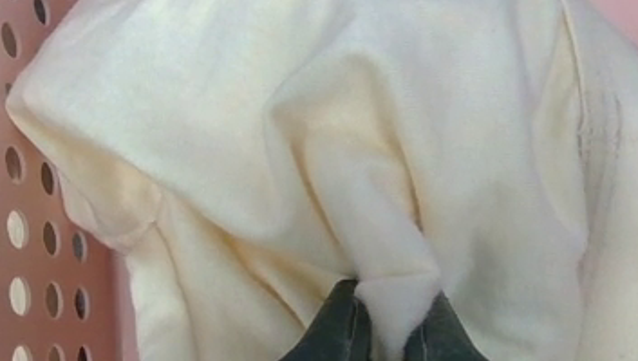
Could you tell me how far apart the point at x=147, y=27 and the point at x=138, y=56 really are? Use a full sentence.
Measured point to point, the point at x=147, y=27 and the point at x=138, y=56 are 0.006 m apart.
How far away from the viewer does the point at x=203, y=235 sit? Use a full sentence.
The point at x=203, y=235 appears at a camera distance of 0.153 m.
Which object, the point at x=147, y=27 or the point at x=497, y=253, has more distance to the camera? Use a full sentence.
Between the point at x=147, y=27 and the point at x=497, y=253, the object deeper in the scene is the point at x=147, y=27.
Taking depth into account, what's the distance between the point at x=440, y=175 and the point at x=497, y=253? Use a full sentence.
The segment joining the point at x=440, y=175 and the point at x=497, y=253 has a length of 0.018 m.
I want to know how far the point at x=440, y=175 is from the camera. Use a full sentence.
From the lens, the point at x=440, y=175 is about 0.138 m away.
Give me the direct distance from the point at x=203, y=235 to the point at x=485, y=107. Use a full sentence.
The straight-line distance between the point at x=203, y=235 and the point at x=485, y=107 is 0.059 m.
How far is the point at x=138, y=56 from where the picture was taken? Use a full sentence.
The z-distance from the camera to the point at x=138, y=56 is 0.159 m.
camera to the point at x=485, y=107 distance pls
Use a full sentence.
From the viewpoint of this photo, the point at x=485, y=107 is 0.141 m away.
